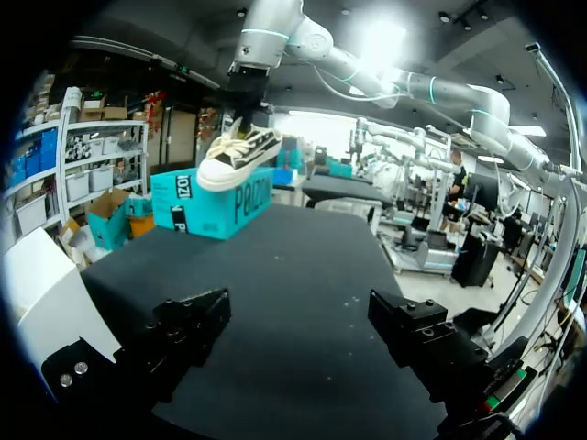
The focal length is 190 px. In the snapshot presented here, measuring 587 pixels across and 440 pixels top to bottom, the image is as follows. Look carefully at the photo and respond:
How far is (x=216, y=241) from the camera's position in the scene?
45.9 cm

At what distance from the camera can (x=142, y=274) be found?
277mm

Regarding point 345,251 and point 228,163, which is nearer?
point 228,163

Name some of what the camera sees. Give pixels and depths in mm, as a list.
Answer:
- distant shoe (235, 156): 357 mm

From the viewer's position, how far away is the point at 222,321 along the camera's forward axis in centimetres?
9.0

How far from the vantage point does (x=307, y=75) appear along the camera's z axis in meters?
3.914

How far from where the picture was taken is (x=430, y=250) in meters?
1.622

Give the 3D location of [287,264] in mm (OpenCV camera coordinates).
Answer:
(-31, 79, 404)

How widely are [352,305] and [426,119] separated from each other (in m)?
6.771

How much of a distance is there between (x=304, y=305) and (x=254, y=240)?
0.254m

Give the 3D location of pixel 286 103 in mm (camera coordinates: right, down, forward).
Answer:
(-478, -3832, 5095)

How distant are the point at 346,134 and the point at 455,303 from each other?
5177mm

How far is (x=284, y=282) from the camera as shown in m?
0.343

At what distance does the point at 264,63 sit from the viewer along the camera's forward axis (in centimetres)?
26.7

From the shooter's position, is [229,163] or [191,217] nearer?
[229,163]

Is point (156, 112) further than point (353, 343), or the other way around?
point (156, 112)

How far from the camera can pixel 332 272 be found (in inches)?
15.37

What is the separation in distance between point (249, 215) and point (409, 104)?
6075 mm
